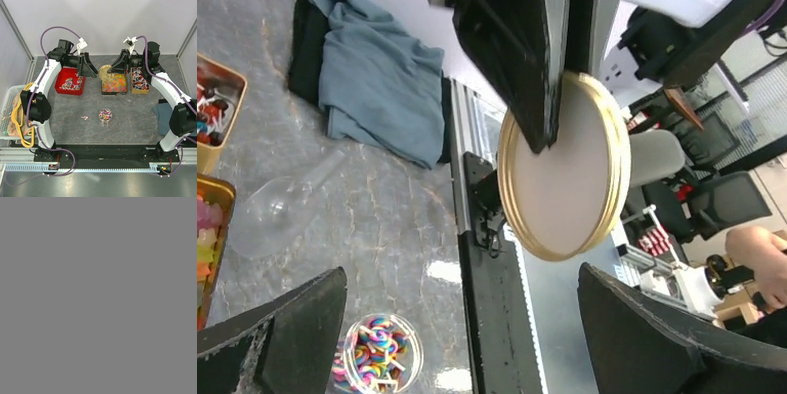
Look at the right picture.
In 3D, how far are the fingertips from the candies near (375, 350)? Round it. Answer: ~29 cm
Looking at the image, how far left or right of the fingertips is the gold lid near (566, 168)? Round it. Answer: right: 4 cm
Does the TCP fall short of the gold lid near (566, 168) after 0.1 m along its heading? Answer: nope
